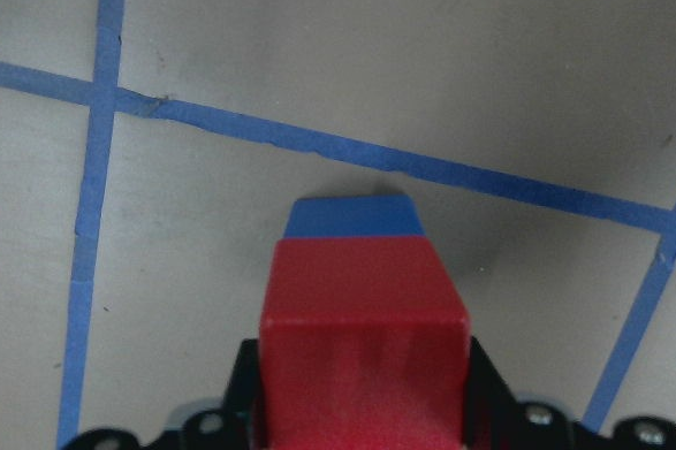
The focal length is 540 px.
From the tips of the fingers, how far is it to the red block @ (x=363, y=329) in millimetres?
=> Distance is 39 millimeters.
